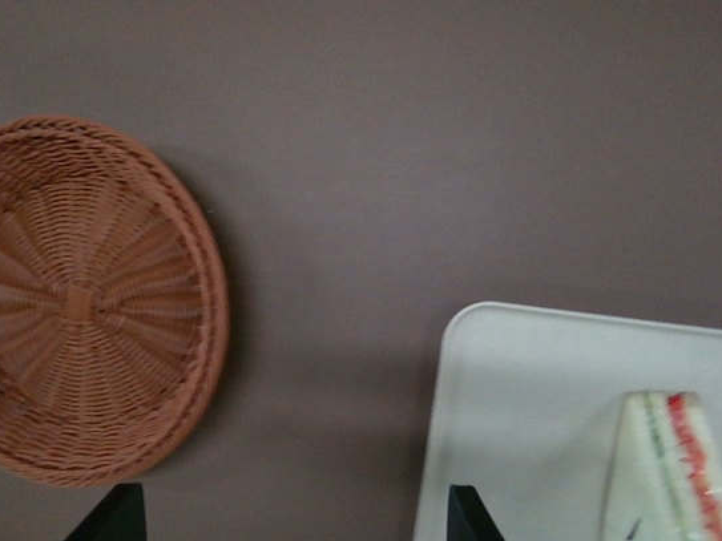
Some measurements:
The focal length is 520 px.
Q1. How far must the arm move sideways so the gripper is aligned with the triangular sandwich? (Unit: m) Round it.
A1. 0.23 to the right

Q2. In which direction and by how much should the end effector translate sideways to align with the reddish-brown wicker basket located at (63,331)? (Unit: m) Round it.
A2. 0.23 to the left

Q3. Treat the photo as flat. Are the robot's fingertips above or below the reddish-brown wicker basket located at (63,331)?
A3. below

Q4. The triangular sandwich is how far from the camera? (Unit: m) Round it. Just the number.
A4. 0.33

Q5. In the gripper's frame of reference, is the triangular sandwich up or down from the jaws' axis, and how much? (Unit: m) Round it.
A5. 0.08 down

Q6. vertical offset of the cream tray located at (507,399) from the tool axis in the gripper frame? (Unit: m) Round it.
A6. 0.04 down

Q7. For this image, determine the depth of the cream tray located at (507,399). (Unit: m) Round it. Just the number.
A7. 0.40

